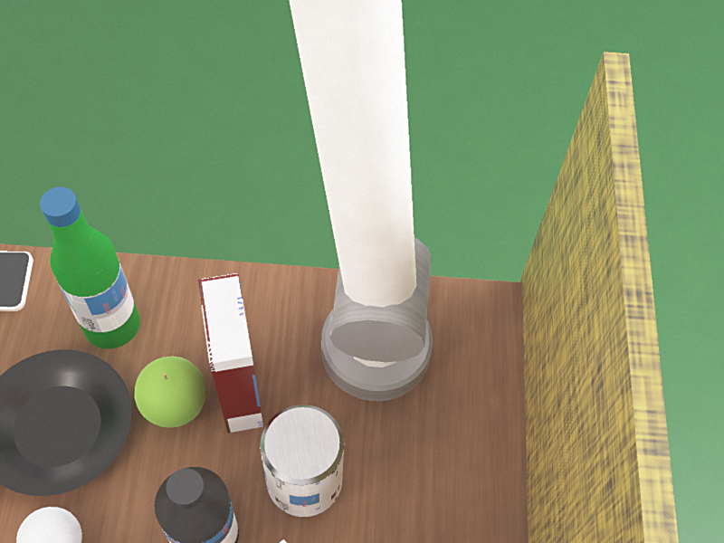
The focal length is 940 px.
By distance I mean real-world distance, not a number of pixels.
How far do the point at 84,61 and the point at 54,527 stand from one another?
5.945 ft

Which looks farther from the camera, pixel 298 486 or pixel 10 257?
pixel 10 257

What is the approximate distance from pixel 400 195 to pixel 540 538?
35.2 centimetres

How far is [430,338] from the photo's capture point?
966mm

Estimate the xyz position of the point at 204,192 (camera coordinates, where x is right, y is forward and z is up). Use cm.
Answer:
(-37.3, 223.0, 18.8)

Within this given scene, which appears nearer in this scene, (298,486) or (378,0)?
(378,0)

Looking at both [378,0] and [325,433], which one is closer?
[378,0]

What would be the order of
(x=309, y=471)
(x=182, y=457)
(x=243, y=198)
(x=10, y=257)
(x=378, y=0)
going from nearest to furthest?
(x=378, y=0) < (x=309, y=471) < (x=182, y=457) < (x=10, y=257) < (x=243, y=198)

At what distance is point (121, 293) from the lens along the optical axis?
0.920 metres

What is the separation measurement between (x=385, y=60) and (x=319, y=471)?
1.273 feet

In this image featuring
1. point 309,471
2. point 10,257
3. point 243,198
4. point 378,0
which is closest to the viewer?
point 378,0

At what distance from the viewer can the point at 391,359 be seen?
0.894 m

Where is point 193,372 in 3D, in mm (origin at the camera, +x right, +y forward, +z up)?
(-165, 916, -98)

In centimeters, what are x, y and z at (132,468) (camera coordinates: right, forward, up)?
(-22.5, 92.2, -19.3)

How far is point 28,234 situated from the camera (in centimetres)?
215.5

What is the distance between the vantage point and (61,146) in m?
2.283

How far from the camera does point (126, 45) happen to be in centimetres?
245.1

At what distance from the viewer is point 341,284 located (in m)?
0.869

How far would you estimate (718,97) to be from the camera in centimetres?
243.1

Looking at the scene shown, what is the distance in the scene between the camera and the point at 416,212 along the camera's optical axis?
222.2 cm

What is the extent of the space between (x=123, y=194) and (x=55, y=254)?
140.8 centimetres

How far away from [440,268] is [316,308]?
1155 mm

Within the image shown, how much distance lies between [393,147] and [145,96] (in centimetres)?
184.3
